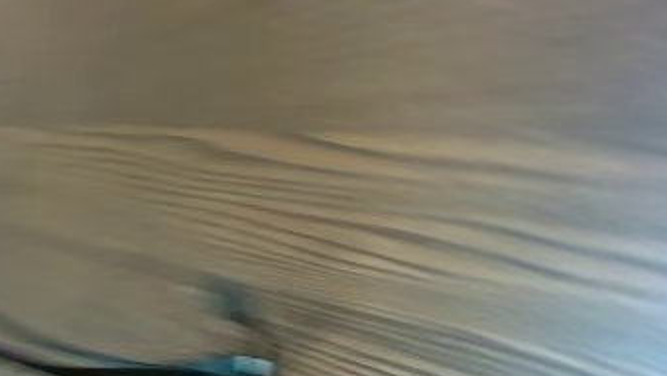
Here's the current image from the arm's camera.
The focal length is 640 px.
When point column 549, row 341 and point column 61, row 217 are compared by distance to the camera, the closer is point column 549, row 341.
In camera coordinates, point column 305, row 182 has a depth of twenty-nine centimetres.
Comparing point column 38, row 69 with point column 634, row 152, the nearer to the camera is point column 634, row 152.
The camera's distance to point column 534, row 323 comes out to twenty-two centimetres.
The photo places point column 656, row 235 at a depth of twenty-one centimetres.
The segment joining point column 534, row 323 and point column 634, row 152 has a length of six centimetres.
